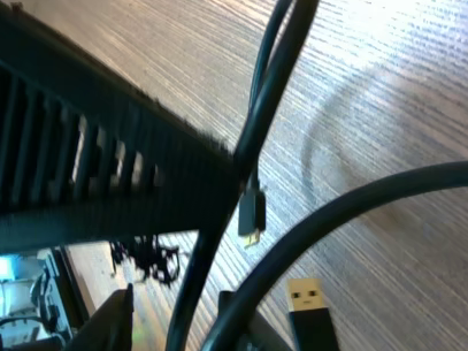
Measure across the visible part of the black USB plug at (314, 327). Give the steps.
Actual size ≈ 1.4 cm
Opposite edges: (294, 333), (331, 323)
Size in pixels = sqrt((331 - 294)^2 + (333 - 323)^2) = 38 px
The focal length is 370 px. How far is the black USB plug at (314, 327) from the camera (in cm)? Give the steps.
Distance from the camera = focal length * actual size / size in pixels = 370 * 1.4 / 38 = 13.6 cm
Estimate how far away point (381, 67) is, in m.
0.173
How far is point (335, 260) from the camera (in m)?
0.188
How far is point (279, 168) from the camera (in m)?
0.218
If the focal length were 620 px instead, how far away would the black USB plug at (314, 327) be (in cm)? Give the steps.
Distance from the camera = focal length * actual size / size in pixels = 620 * 1.4 / 38 = 22.8 cm
